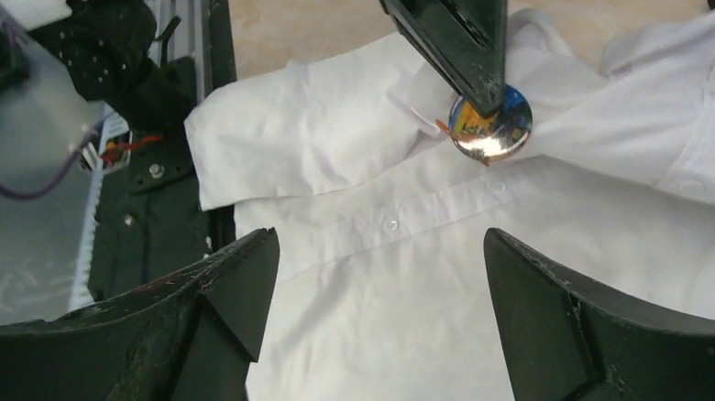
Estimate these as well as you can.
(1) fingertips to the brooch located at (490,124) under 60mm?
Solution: No.
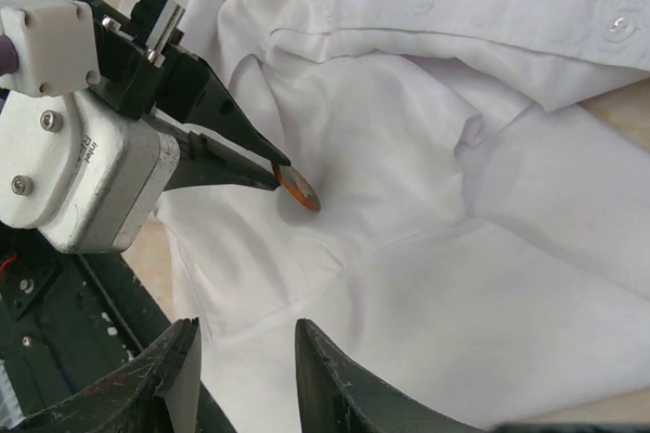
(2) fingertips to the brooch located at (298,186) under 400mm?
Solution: Yes.
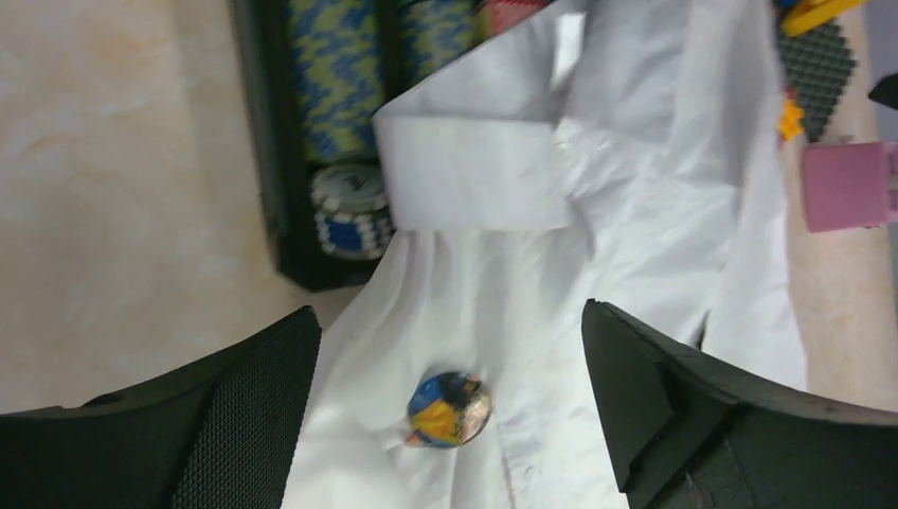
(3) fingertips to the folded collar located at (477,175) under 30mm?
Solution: No.
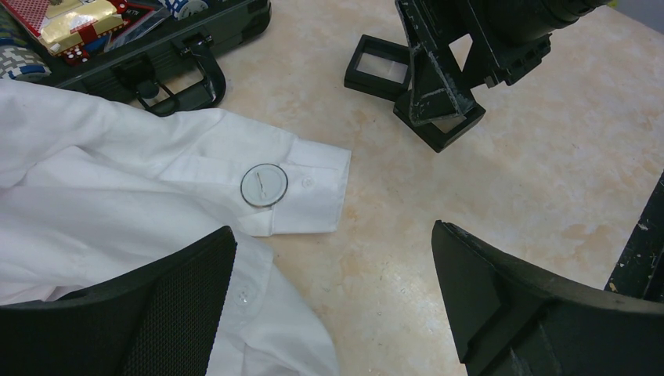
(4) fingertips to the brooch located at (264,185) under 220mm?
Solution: Yes.
